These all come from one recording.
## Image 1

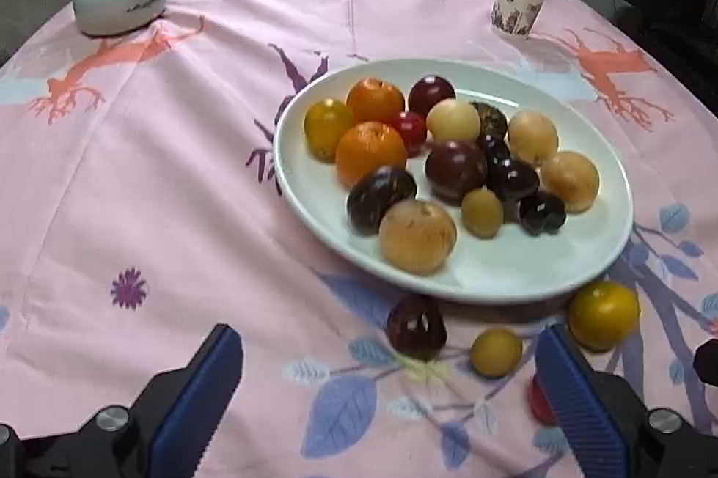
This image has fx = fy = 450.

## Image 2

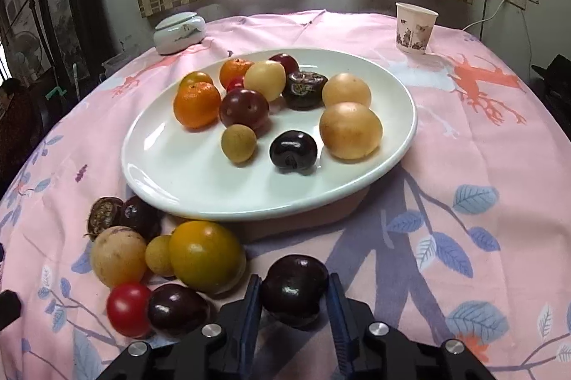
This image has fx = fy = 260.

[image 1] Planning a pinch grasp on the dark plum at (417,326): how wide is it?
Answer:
0.031 meters
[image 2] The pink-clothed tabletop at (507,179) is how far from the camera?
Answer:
0.153 meters
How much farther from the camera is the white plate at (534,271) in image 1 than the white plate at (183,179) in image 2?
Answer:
0.082 meters
